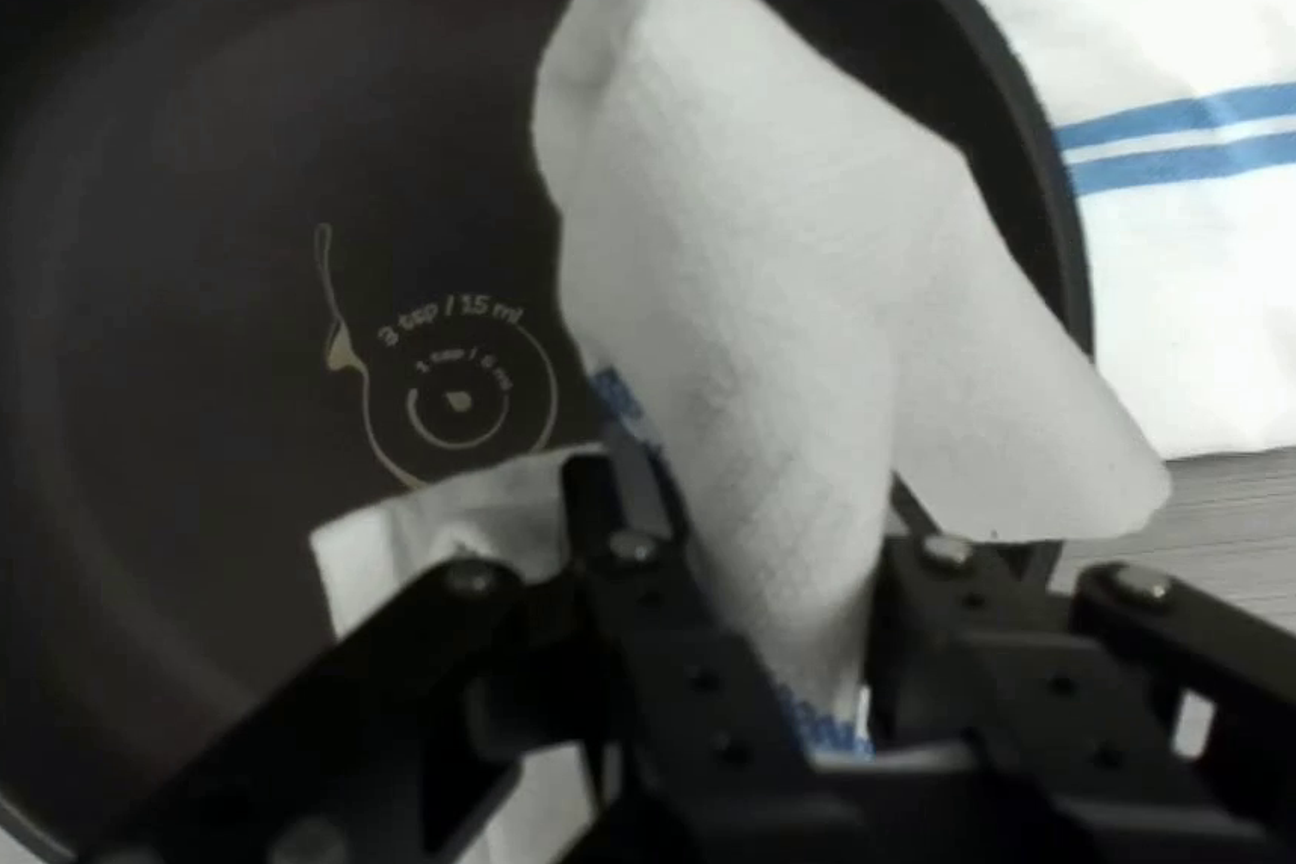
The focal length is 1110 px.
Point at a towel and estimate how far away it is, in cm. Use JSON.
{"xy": [740, 240], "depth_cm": 12.9}
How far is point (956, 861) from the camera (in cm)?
8.7
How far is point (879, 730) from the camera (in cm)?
13.3
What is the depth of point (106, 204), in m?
0.295
